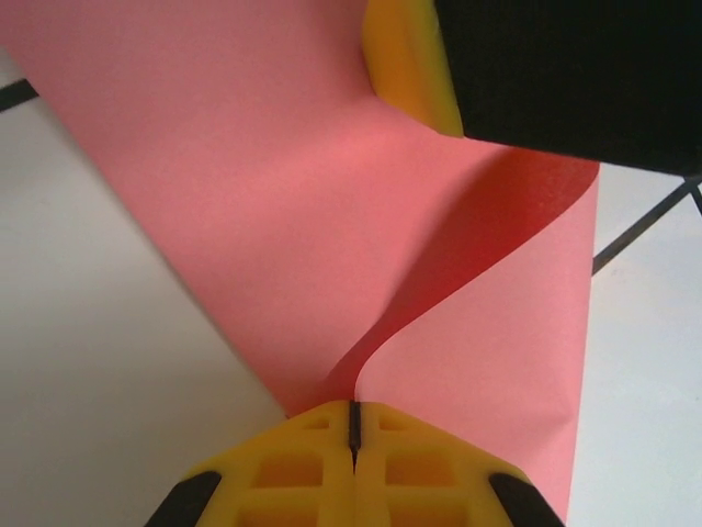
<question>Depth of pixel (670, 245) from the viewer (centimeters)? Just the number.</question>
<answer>12.9</answer>
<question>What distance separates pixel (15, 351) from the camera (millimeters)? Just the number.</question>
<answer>79</answer>
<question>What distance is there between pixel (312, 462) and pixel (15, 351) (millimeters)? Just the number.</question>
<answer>58</answer>
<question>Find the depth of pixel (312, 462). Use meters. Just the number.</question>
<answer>0.072</answer>
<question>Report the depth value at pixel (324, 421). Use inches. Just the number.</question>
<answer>3.2</answer>
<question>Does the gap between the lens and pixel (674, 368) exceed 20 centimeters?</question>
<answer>no</answer>
